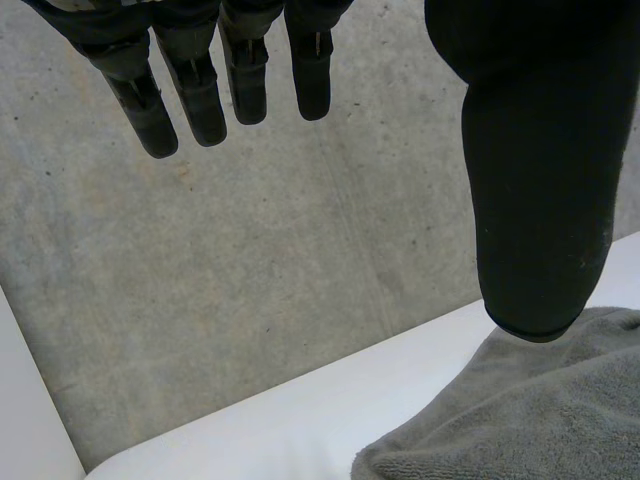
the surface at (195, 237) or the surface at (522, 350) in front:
surface at (522, 350)
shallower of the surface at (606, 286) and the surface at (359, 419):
surface at (359, 419)
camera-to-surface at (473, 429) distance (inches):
13
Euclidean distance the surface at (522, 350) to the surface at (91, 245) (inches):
26
